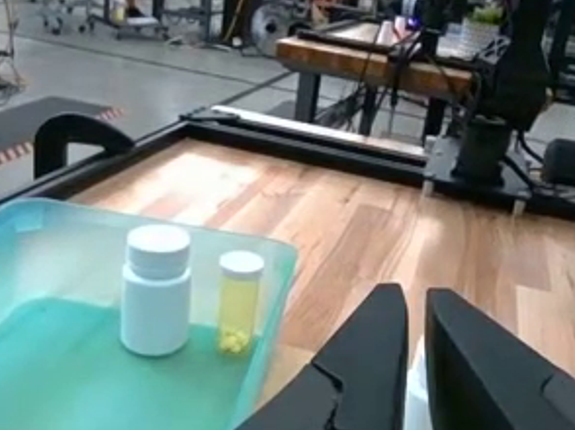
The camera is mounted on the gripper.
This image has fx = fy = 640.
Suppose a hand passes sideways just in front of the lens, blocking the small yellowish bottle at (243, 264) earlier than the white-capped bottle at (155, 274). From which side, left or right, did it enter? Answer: right
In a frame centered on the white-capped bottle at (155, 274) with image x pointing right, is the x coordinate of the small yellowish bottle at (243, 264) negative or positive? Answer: positive
